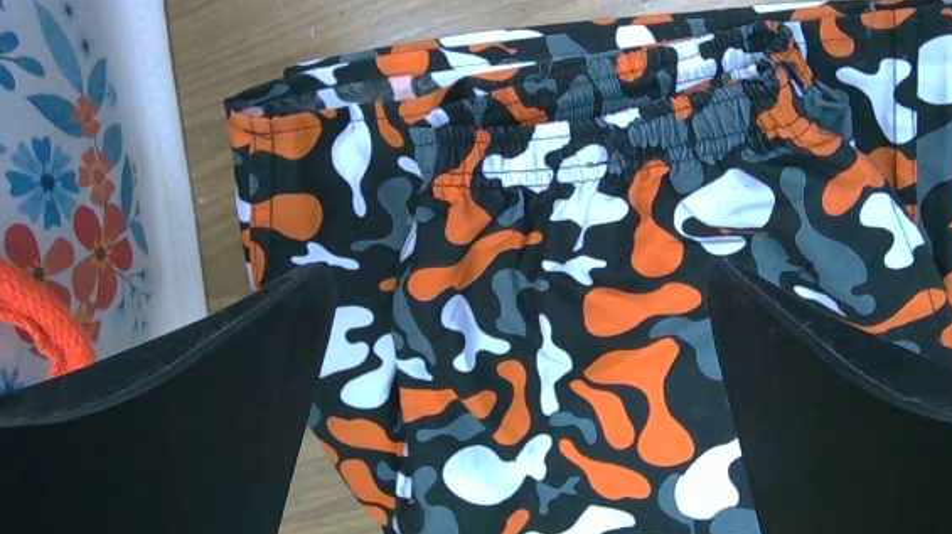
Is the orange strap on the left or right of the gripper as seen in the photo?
The answer is left.
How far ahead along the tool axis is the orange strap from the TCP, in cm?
Around 2.9 centimeters forward.
